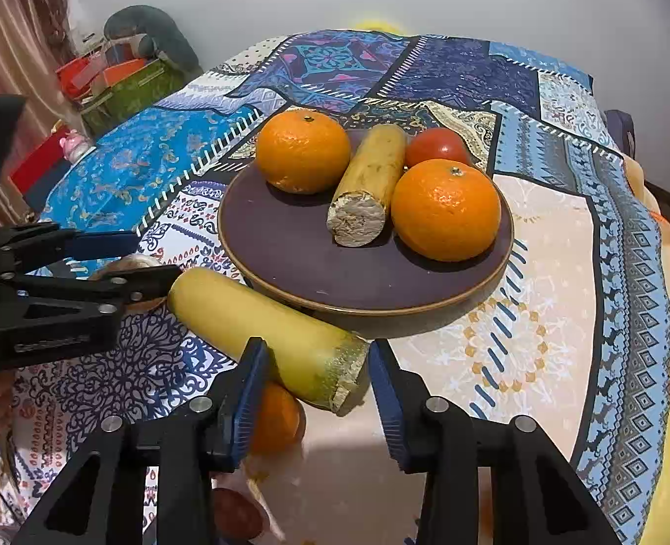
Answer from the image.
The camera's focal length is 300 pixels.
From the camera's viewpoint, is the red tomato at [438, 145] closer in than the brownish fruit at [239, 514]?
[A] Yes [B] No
B

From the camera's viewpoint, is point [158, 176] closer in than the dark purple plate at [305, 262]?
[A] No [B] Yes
A

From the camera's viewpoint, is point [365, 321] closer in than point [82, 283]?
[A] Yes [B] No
B

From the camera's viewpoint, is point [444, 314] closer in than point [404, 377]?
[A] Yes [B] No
B

